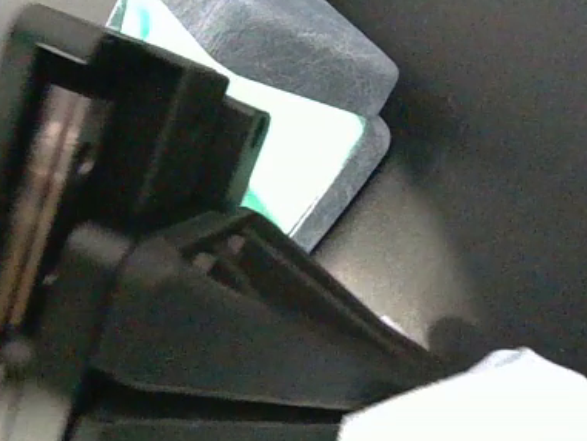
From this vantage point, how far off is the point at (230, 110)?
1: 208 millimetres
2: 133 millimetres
2
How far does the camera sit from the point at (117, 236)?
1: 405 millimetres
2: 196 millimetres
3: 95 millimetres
3
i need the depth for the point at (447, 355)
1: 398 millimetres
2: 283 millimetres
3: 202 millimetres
3
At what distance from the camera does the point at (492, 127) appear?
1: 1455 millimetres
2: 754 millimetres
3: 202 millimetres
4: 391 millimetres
3
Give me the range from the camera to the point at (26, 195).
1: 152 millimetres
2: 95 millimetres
2
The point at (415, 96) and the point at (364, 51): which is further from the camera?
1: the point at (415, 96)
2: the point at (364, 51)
1
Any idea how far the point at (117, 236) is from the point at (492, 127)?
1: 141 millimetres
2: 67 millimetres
1
